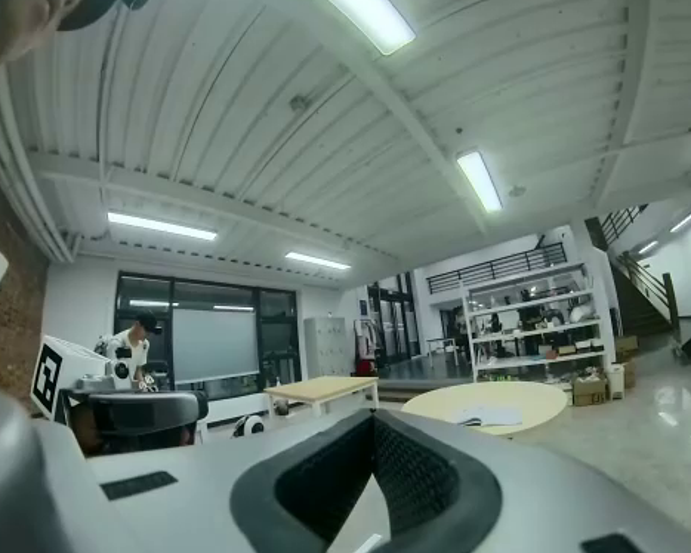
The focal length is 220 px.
- Out of point 344,340 and the book located at 494,419, which is closer in?
- the book located at 494,419
- Is point 206,160 farther from the camera than point 267,200, or is it the other way around?
- point 267,200
- I'm trying to figure out if point 191,386 or point 563,293 is closer to the camera. Which?
- point 563,293
- Is point 194,209 more in the foreground than point 289,275? Write 1 for yes and 0 for no.
- 1
- Could you tell me how far apart point 206,160 and the book located at 494,419 really are? Round it.
- 2.9 meters
- Find the distance between point 194,209 and point 267,200. Round it.
- 0.9 meters
- how far apart point 191,386 and point 344,340
Round it.
- 3.3 meters
